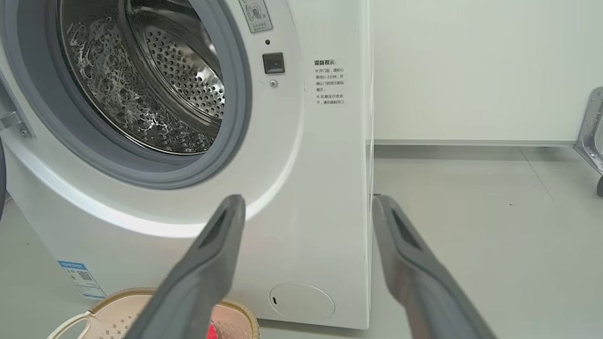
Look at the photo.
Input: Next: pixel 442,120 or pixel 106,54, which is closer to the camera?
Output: Pixel 106,54.
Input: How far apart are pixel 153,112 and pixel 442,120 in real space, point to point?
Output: 74.0 centimeters.
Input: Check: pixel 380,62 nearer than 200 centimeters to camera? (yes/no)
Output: Yes.
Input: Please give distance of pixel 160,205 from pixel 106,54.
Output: 35.1 centimeters.
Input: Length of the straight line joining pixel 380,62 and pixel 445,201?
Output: 39.2 centimeters.
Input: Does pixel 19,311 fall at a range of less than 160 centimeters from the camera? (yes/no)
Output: Yes.
